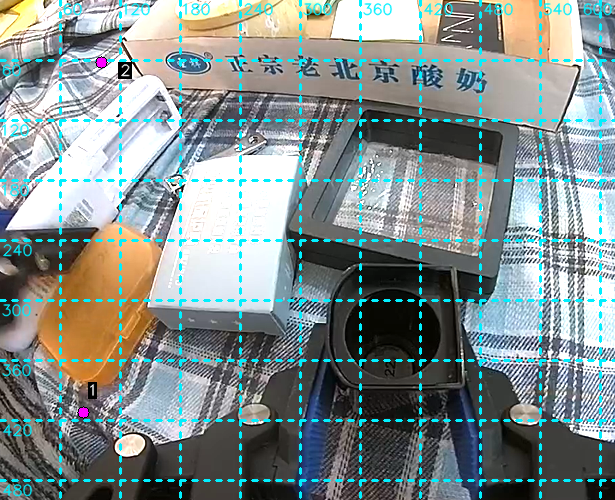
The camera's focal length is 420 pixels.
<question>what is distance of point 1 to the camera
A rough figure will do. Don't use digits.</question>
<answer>One hundred thirty-two millimetres</answer>
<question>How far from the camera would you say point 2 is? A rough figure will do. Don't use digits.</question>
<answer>Two hundred ninety millimetres</answer>
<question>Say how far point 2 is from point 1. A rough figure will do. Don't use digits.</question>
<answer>Two hundred seventy-seven millimetres</answer>
